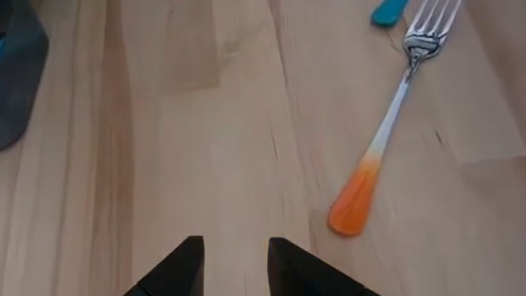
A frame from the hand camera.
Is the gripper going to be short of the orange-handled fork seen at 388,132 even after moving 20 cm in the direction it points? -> No.
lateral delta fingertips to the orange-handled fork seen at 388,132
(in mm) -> right 106
